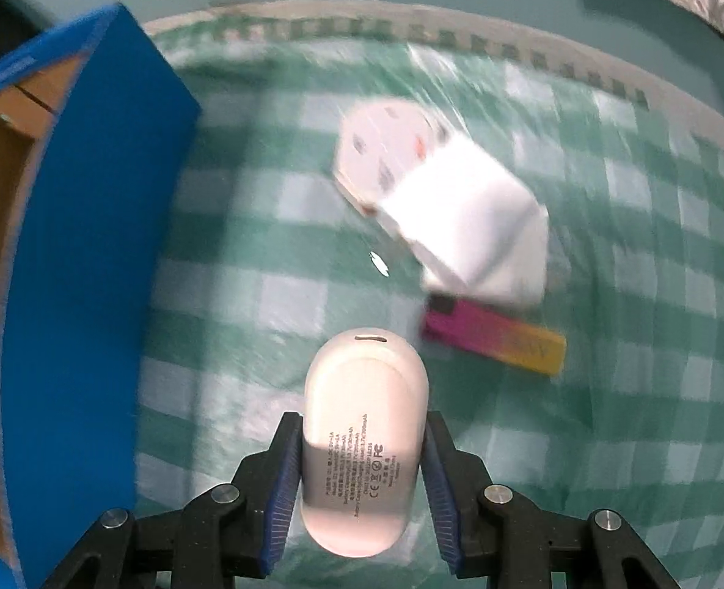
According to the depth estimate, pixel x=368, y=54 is 21.9 centimeters from the camera.
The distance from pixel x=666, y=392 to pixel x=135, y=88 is 35.2 centimeters.
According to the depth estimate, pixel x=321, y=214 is 20.5 centimeters from the camera.
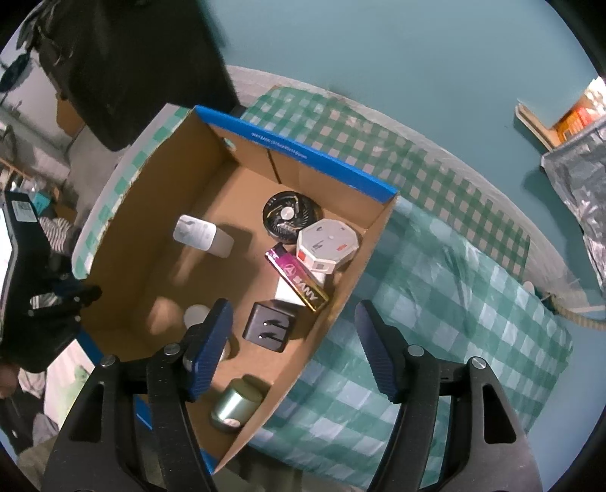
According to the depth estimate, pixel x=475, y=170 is 55.6 centimeters from the camera.
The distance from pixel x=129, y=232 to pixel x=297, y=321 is 22.0 centimeters.
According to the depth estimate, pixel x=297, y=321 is 25.9 centimeters from the camera.
